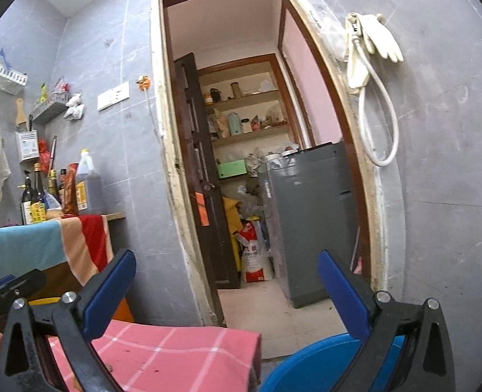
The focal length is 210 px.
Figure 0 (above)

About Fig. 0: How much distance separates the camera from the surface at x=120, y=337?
roughly 1.0 feet

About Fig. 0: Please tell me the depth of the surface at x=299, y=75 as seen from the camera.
roughly 5.0 feet

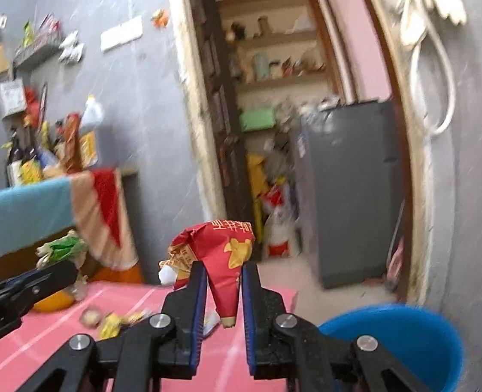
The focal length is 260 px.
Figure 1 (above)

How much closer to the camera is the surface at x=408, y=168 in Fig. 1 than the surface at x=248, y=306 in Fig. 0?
1.4 feet

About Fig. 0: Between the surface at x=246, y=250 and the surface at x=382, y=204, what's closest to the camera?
the surface at x=382, y=204

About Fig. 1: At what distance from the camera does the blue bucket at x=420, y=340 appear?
roughly 1.1 feet

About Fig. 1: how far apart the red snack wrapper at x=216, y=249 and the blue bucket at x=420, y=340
roughly 1.4 feet

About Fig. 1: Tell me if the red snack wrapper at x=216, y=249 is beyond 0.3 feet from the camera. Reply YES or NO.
YES

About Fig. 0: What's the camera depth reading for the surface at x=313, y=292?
roughly 3.5 feet

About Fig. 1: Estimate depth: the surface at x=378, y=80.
roughly 4.0 feet

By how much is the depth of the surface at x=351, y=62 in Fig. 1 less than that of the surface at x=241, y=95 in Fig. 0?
1.2 feet

